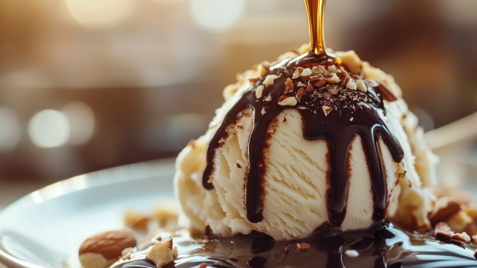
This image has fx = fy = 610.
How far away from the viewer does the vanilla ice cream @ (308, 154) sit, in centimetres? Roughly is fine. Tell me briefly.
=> The vanilla ice cream @ (308, 154) sits 15 centimetres from the camera.
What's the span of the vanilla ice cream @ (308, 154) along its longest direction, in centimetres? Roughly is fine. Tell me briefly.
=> The longest measurement of the vanilla ice cream @ (308, 154) is around 6 centimetres.
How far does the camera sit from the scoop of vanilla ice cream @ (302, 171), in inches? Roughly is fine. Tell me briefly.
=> In camera coordinates, the scoop of vanilla ice cream @ (302, 171) has a depth of 6 inches.
